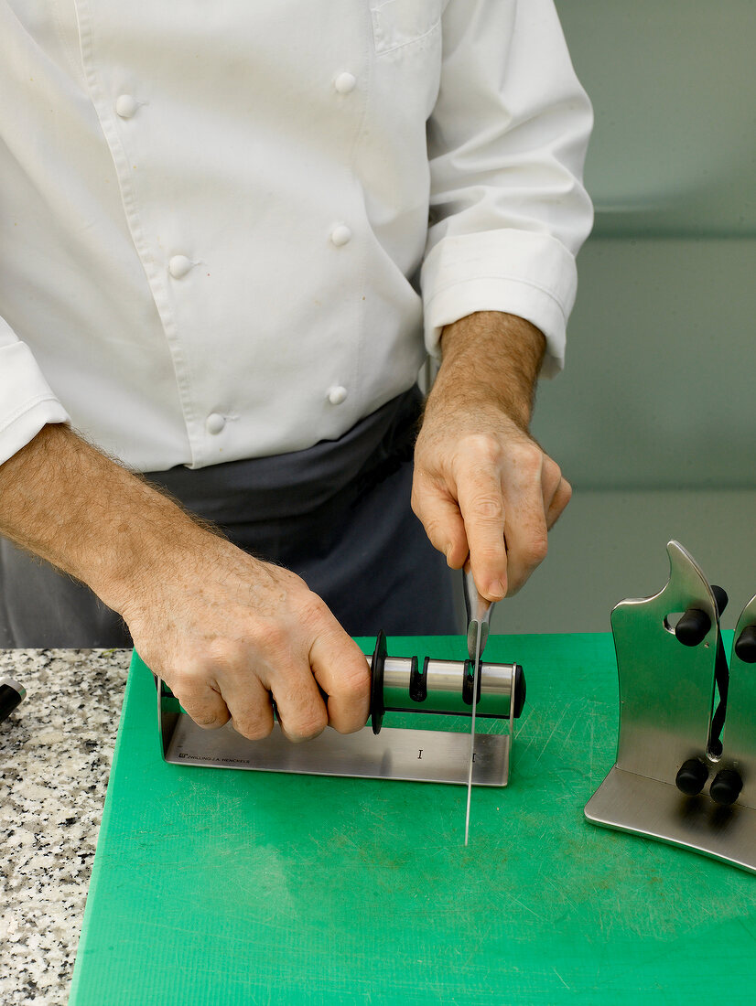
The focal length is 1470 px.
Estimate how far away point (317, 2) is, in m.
0.974
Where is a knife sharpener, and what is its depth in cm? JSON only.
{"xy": [375, 737], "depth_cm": 90.7}
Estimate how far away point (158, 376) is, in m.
1.033
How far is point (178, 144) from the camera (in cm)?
95.5
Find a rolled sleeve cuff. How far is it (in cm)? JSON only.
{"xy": [502, 283], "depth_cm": 107.9}
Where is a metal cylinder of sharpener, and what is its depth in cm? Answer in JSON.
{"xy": [451, 687], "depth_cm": 86.5}
